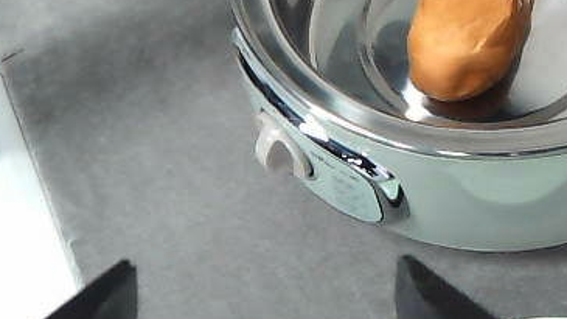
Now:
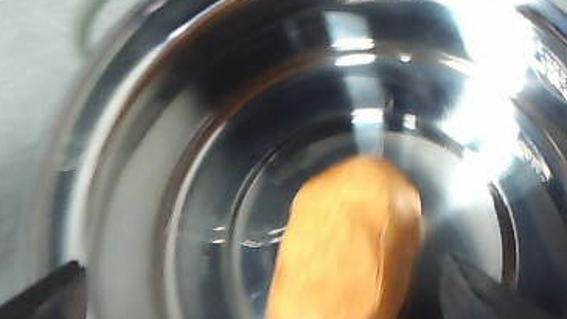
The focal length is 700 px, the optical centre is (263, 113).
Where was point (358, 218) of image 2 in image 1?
out of view
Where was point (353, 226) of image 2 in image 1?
out of view
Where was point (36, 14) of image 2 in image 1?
out of view
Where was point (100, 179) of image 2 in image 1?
out of view
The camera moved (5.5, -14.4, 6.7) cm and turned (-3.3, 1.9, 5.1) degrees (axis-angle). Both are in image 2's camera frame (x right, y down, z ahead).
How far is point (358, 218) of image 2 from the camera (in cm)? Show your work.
Match in image 1: out of view, so can't triangulate
Depth ≈ 27.4 cm
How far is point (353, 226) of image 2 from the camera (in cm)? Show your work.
Match in image 1: out of view, so can't triangulate
Depth ≈ 27.3 cm
